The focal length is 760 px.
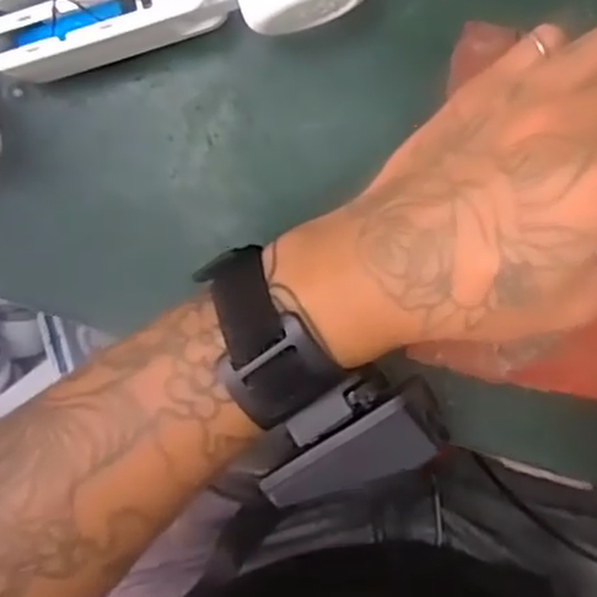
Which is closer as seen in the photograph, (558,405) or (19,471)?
(19,471)

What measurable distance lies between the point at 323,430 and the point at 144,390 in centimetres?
6.6

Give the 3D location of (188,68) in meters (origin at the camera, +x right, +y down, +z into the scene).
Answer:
(-0.051, -0.108, 0.346)

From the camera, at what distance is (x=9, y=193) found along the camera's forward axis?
1.147 ft

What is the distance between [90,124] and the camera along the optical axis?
0.352 meters

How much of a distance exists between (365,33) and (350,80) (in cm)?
2.3

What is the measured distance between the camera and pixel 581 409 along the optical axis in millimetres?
357

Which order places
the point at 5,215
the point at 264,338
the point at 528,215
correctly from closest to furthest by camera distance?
the point at 528,215 < the point at 264,338 < the point at 5,215

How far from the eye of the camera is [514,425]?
361 mm

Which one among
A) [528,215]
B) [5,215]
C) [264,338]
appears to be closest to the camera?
[528,215]

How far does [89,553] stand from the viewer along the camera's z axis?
298 mm

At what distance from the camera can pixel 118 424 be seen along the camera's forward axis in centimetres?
28.3

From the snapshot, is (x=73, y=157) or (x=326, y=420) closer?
(x=326, y=420)

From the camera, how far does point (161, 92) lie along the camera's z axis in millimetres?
350

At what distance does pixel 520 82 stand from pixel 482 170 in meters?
0.040

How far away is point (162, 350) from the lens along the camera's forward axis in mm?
287

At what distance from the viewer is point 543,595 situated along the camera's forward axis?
1.502 feet

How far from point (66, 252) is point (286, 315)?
0.449 feet

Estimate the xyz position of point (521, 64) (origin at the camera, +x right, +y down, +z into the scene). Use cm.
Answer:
(8.4, -8.8, 27.0)

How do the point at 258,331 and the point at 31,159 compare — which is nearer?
the point at 258,331

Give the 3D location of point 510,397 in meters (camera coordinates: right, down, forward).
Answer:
(0.099, 0.044, 0.361)

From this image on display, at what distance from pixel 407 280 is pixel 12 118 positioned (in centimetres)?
20.8
